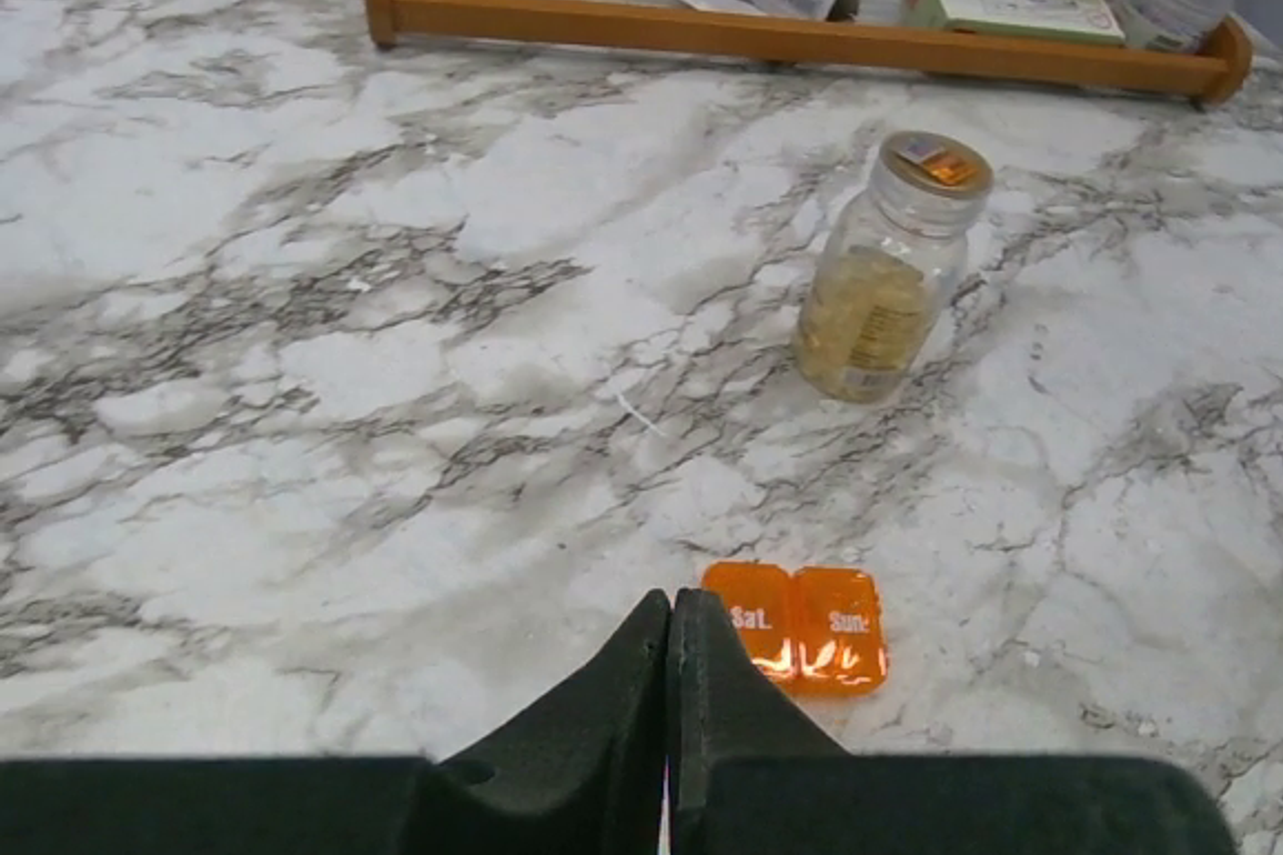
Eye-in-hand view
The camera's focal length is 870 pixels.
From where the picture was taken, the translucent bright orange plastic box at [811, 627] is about 10.7 in away.
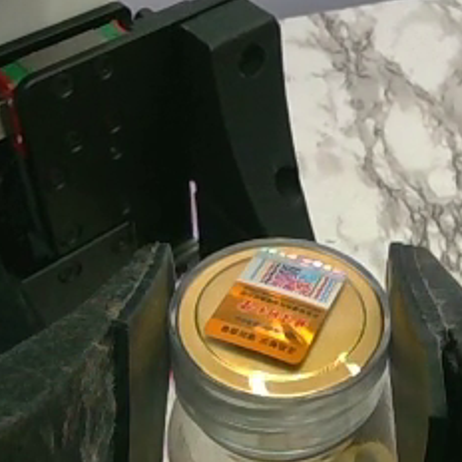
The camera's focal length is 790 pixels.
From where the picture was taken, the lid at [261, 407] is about 4.9 in away.
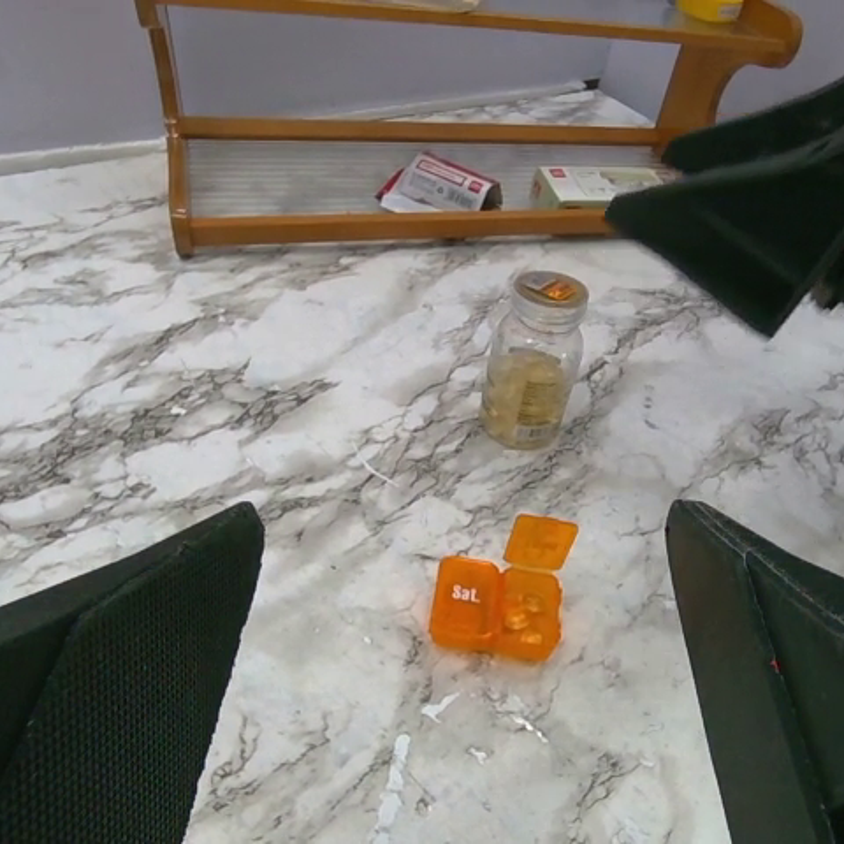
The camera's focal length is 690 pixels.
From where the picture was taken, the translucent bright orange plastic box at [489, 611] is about 12.1 in away.
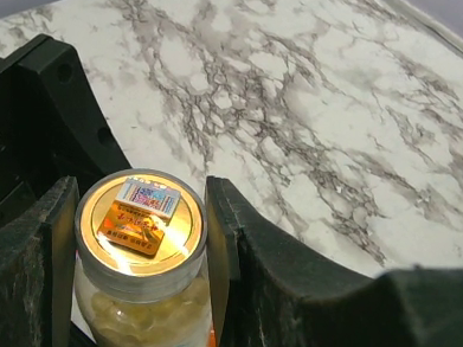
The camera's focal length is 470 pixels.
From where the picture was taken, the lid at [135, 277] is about 4.9 in away.
